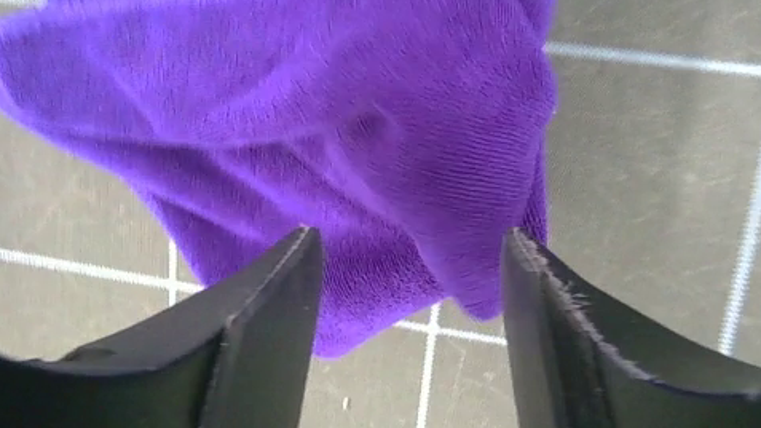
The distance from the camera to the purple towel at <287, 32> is 18.4cm.
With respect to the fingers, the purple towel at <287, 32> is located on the left.
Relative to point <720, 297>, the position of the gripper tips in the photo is higher.
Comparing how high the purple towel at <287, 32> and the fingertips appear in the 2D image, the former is higher.
